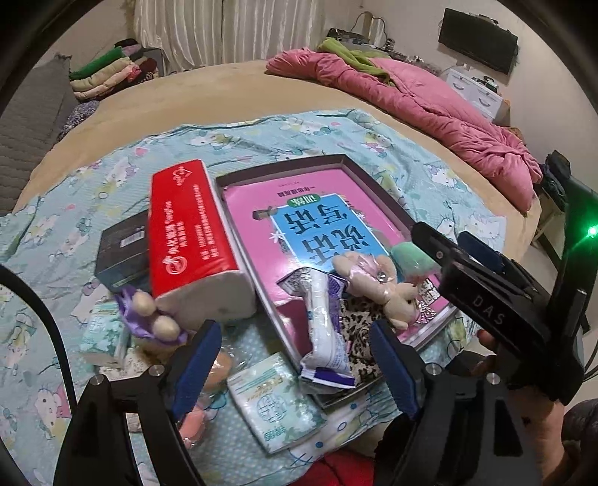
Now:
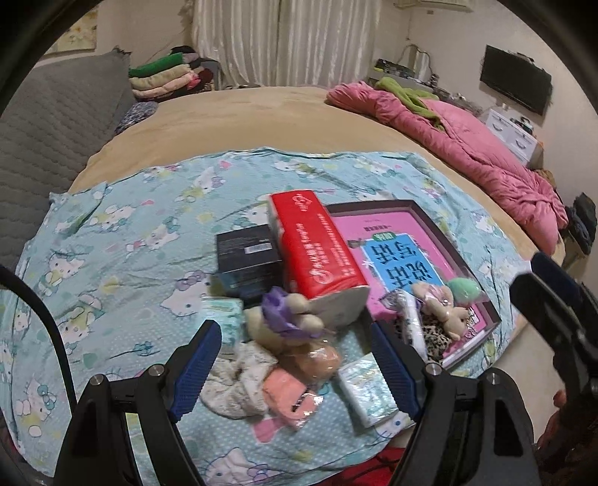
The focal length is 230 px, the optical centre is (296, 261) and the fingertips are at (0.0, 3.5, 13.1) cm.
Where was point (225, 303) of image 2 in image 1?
[111, 305]
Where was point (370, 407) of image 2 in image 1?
[269, 430]
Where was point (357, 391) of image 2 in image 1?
[250, 409]
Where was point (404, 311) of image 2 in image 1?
[307, 299]
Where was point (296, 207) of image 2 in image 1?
[173, 182]
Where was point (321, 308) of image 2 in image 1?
[178, 306]
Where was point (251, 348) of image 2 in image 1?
[130, 356]
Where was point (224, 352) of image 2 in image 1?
[108, 361]
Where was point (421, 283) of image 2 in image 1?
[349, 254]
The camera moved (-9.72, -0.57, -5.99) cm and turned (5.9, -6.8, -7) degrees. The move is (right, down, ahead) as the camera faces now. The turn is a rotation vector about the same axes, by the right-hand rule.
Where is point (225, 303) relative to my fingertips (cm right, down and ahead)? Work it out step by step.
Match in image 1: (111, 305)
Lens distortion: too large to triangulate
Depth ≈ 26.3 cm
Right of the camera ≈ -8.5 cm
Down from the camera ≈ 5.0 cm
Offset = (right, down, depth) − fingertips = (-8.5, 5.0, 26.3) − (0.0, 3.5, 13.1) = (-8.5, 1.5, 13.2) cm
Between the fingers? no
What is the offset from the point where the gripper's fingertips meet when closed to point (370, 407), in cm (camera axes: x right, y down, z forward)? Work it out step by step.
Match in image 1: (269, 430)
Lens distortion: too large to triangulate
Depth ≈ 19.1 cm
Right of the camera ≈ 7.5 cm
Down from the camera ≈ 14.9 cm
Offset = (right, down, depth) − fingertips = (7.5, 14.9, 19.1) − (0.0, 3.5, 13.1) = (7.5, 11.4, 6.0) cm
Between the fingers? no
